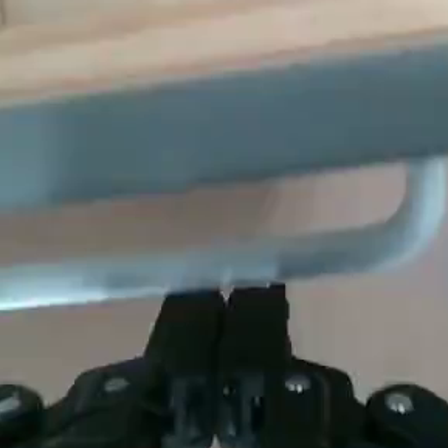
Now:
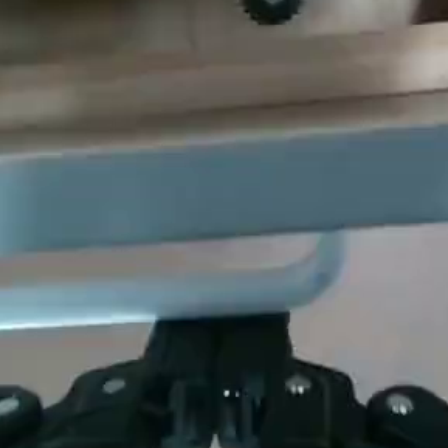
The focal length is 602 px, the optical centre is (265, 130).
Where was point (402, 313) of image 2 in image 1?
out of view
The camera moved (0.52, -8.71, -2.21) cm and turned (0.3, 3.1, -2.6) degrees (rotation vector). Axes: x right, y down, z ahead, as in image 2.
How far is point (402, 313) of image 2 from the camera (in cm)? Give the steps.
Same point in image 1: out of view, so can't triangulate
Depth ≈ 41.0 cm
